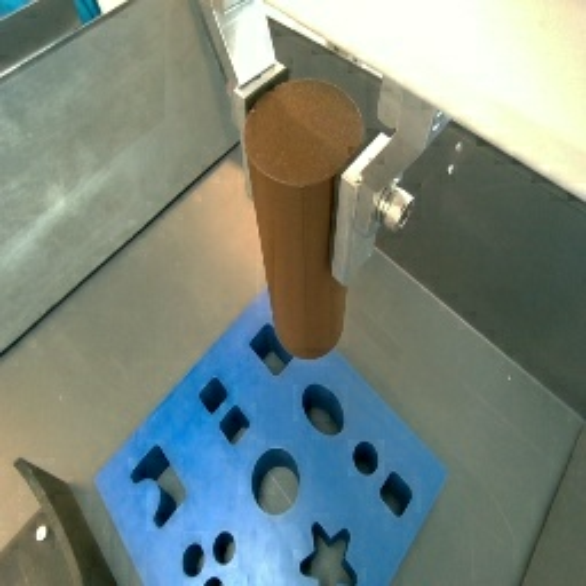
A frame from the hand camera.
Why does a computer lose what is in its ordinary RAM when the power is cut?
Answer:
Ordinary RAM is volatile, so it needs constant power to keep its data.
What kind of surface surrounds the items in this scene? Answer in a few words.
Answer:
Smooth, grey panels
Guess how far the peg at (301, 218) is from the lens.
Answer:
12.0 centimeters
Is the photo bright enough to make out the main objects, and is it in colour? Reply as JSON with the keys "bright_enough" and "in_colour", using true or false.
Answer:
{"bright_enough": true, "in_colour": true}
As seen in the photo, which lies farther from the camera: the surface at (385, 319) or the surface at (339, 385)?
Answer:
The surface at (385, 319)
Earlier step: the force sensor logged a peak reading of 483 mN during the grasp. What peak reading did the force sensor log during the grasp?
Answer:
483 mN
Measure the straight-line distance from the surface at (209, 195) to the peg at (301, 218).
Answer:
45.6 centimeters
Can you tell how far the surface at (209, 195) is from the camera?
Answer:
54.8 centimeters
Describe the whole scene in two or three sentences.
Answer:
A gripper with metal jaws is holding a brown cylinder upright. Beneath it is a blue board with cut-outs in several shapes, including ovals, circles and a star. Grey panels surround the area.
